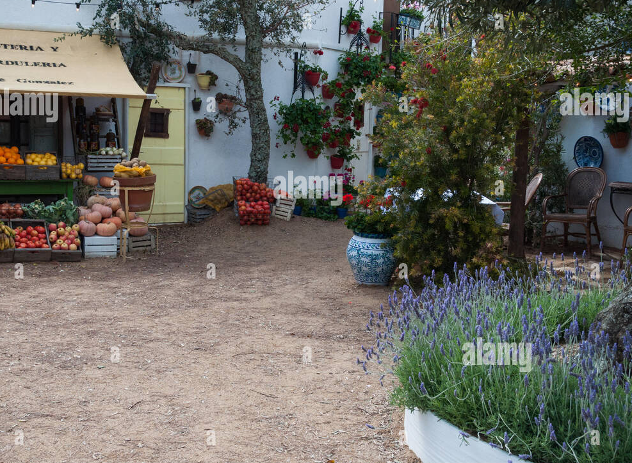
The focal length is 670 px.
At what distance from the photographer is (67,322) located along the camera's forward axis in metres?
5.83

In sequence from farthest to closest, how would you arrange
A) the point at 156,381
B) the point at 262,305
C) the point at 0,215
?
the point at 0,215 → the point at 262,305 → the point at 156,381

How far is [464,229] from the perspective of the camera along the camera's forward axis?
6.32m

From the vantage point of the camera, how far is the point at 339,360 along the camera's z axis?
4.92 metres

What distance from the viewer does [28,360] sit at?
15.7 feet

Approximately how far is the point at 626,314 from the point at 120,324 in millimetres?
4065

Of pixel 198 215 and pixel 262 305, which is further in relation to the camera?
pixel 198 215

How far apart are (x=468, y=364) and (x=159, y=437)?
1.66m

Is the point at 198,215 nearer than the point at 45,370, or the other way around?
the point at 45,370

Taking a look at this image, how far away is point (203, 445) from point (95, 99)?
8.81m

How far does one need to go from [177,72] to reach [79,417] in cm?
866

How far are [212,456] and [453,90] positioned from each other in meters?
4.22

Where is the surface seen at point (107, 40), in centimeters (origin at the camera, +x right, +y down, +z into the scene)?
(-333, -307, 1059)

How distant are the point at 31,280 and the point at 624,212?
25.2 ft

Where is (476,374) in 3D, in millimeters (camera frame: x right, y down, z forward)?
(728, 650, 3059)

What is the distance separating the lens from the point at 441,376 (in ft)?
10.4

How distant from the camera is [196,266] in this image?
8.59 meters

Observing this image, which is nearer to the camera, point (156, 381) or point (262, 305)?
point (156, 381)

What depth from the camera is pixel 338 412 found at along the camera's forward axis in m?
3.93

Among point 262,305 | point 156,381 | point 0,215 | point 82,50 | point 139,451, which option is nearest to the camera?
point 139,451

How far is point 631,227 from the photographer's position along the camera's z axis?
24.9 ft

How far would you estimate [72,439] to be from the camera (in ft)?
11.4

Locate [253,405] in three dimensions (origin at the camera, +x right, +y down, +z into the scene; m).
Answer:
(-0.37, 1.04, 4.03)
